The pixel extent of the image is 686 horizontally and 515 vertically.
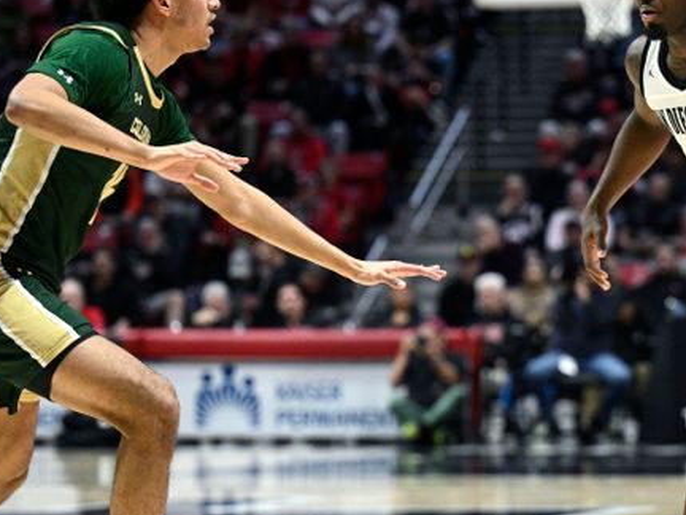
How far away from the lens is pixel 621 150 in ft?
21.6

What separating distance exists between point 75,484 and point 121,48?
8.25 m

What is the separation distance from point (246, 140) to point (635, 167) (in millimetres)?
15676

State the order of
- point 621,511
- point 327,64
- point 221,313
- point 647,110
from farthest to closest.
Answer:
point 327,64
point 221,313
point 621,511
point 647,110

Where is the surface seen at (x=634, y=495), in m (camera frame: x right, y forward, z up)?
(1.79, 11.98, -1.46)

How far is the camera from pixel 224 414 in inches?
724

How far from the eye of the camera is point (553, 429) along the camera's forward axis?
17.8 meters

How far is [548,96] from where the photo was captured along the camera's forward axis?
2288 centimetres

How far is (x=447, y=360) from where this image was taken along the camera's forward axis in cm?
1739

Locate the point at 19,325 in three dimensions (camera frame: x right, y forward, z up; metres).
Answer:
(-0.89, 5.48, -0.19)

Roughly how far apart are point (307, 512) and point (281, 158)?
1019 cm

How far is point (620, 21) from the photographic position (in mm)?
15865

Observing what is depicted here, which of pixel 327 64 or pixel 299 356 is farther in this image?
pixel 327 64

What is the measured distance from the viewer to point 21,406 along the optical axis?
5.83m

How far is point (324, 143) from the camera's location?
22.0 m

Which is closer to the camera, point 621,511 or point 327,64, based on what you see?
point 621,511

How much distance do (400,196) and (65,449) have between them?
568 cm

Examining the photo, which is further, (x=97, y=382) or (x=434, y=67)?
(x=434, y=67)

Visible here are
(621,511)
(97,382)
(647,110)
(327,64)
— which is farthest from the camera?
(327,64)

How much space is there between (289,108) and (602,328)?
6.07 metres

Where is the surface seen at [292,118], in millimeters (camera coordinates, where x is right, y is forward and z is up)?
(-559, 22115, 1560)

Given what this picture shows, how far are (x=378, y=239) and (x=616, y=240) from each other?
277 cm

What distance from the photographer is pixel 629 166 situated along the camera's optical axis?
21.6 ft
